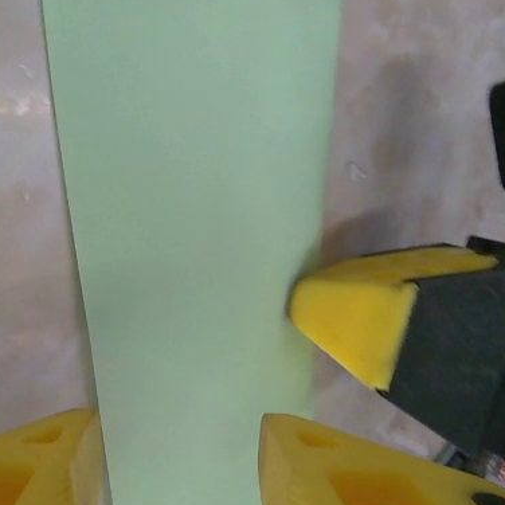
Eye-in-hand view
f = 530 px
Query: Required end-effector translation to the green paper at <192, 28>? Measure in cm.
Result: Right: 0.2 cm, then up: 6.3 cm, then forward: 6.4 cm
